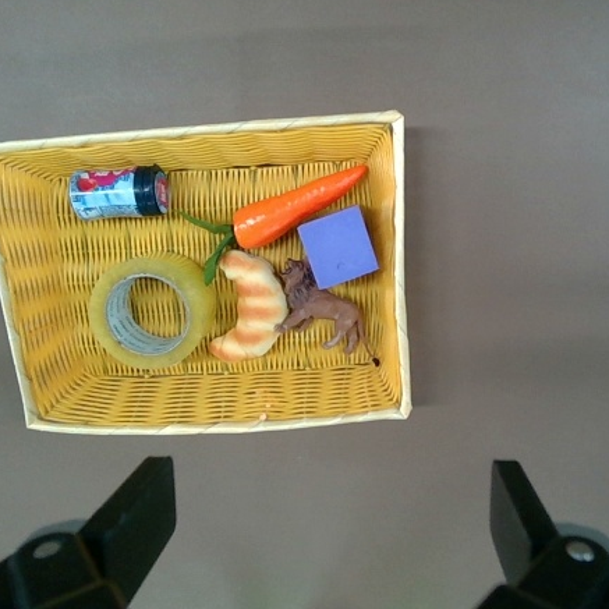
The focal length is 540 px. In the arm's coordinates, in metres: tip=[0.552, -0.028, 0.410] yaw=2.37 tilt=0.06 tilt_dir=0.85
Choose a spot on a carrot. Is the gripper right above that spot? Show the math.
Carrot: pixel (261, 222)
Spot straight below the gripper: (357, 274)
Offset right in the picture ≈ -0.092 m
Offset up in the picture ≈ 0.047 m
Picture right, in the arm's axes = (cos(yaw), sin(yaw)) = (cos(2.37), sin(2.37)) = (-0.717, 0.697)
Picture up, in the arm's axes = (-sin(yaw), cos(yaw)) = (-0.697, -0.717)
Move = offset right · picture right + offset up · picture up = -0.092 · (-0.717, 0.697) + 0.047 · (-0.697, -0.717) = (0.033, -0.098) m
Goal = tip + move = (0.552, -0.028) + (0.033, -0.098) = (0.585, -0.126) m
Distance to move = √(0.033² + (-0.098)²) = 0.103 m
Lined up (within 0.02 m)? 0.103 ≥ 0.02, so no
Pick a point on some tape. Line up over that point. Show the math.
Tape: pixel (137, 347)
Spot straight below the gripper: (357, 274)
Offset right in the picture ≈ -0.220 m
Offset up in the picture ≈ -0.075 m
Picture right, in the arm's axes = (cos(yaw), sin(yaw)) = (cos(2.37), sin(2.37)) = (-0.717, 0.697)
Picture up, in the arm's axes = (-sin(yaw), cos(yaw)) = (-0.697, -0.717)
Move = offset right · picture right + offset up · picture up = -0.220 · (-0.717, 0.697) + (-0.075) · (-0.697, -0.717) = (0.210, -0.100) m
Goal = tip + move = (0.552, -0.028) + (0.210, -0.100) = (0.762, -0.128) m
Distance to move = √(0.210² + (-0.100)²) = 0.233 m
Already lined up (within 0.02 m)? 0.233 ≥ 0.02, so no
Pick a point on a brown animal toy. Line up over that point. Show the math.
Brown animal toy: pixel (310, 303)
Spot straight below the gripper: (357, 274)
Offset right in the picture ≈ -0.048 m
Offset up in the picture ≈ -0.034 m
Picture right, in the arm's axes = (cos(yaw), sin(yaw)) = (cos(2.37), sin(2.37)) = (-0.717, 0.697)
Picture up, in the arm's axes = (-sin(yaw), cos(yaw)) = (-0.697, -0.717)
Move = offset right · picture right + offset up · picture up = -0.048 · (-0.717, 0.697) + (-0.034) · (-0.697, -0.717) = (0.058, -0.009) m
Goal = tip + move = (0.552, -0.028) + (0.058, -0.009) = (0.610, -0.037) m
Distance to move = √(0.058² + (-0.009)²) = 0.059 m
Already lined up (within 0.02 m)? 0.059 ≥ 0.02, so no
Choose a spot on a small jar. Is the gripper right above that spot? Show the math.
Small jar: pixel (134, 191)
Spot straight below the gripper: (357, 274)
Offset right in the picture ≈ -0.205 m
Offset up in the picture ≈ 0.078 m
Picture right, in the arm's axes = (cos(yaw), sin(yaw)) = (cos(2.37), sin(2.37)) = (-0.717, 0.697)
Picture up, in the arm's axes = (-sin(yaw), cos(yaw)) = (-0.697, -0.717)
Move = offset right · picture right + offset up · picture up = -0.205 · (-0.717, 0.697) + 0.078 · (-0.697, -0.717) = (0.093, -0.199) m
Goal = tip + move = (0.552, -0.028) + (0.093, -0.199) = (0.645, -0.227) m
Distance to move = √(0.093² + (-0.199)²) = 0.220 m
Lined up (within 0.02 m)? 0.220 ≥ 0.02, so no
